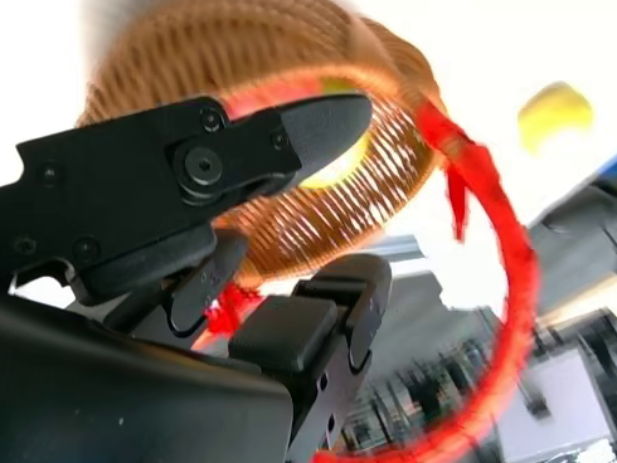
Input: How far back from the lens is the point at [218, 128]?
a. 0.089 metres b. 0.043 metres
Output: a. 0.089 metres
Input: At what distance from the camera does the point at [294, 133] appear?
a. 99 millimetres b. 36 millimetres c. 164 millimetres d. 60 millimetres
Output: a. 99 millimetres
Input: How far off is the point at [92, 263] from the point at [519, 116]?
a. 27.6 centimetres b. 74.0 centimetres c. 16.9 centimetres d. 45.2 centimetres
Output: d. 45.2 centimetres
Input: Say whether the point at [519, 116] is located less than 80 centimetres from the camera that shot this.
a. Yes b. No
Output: a. Yes
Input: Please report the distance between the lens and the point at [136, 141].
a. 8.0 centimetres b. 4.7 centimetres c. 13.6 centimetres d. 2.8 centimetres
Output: a. 8.0 centimetres
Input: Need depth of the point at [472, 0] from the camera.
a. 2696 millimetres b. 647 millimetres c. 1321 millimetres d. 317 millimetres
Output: d. 317 millimetres
